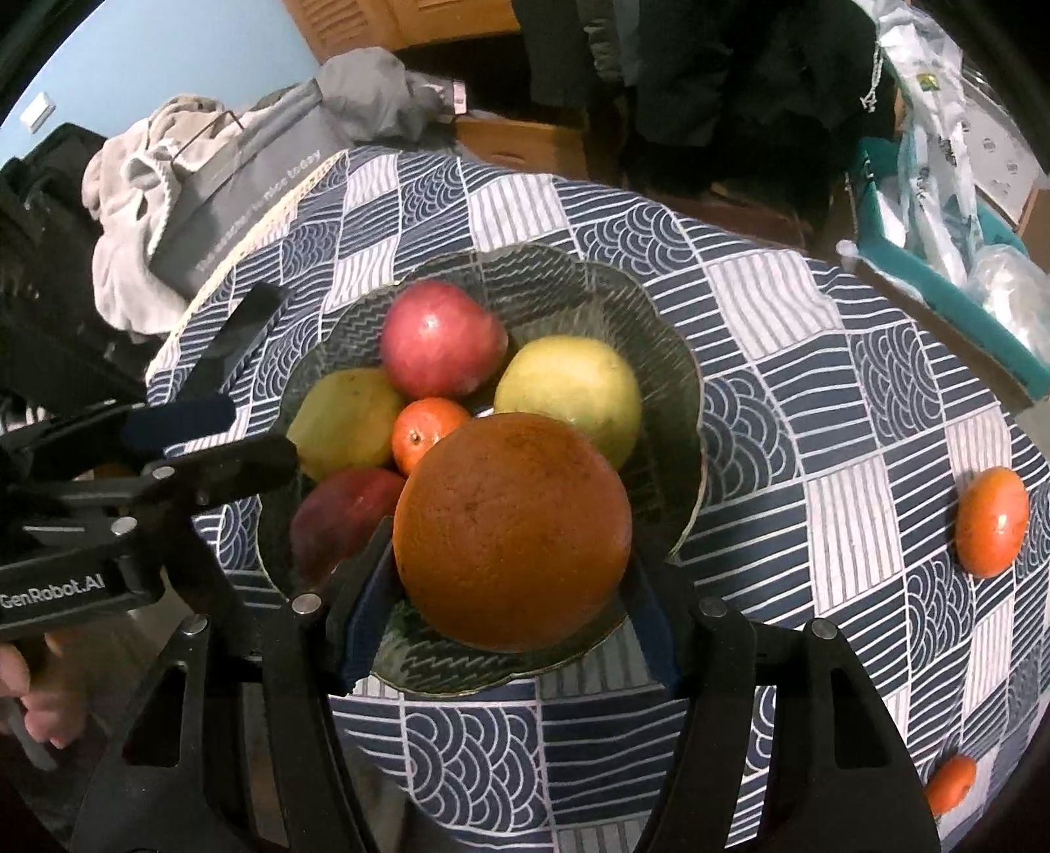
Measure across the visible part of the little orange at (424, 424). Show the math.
Actual size ≈ 4.0 cm
Edge pixels: (393, 453), (451, 401)
Size in the image = sqrt((451 - 393)^2 + (453 - 401)^2) = 78 px
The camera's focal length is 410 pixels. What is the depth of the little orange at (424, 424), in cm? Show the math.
Distance from the camera = focal length * actual size / size in the image = 410 * 4.0 / 78 = 21.0 cm
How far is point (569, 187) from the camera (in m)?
0.280
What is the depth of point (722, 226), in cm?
52.7
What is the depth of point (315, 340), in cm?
30.8
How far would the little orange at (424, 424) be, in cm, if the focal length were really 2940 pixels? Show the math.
Distance from the camera = focal length * actual size / size in the image = 2940 * 4.0 / 78 = 150.8 cm
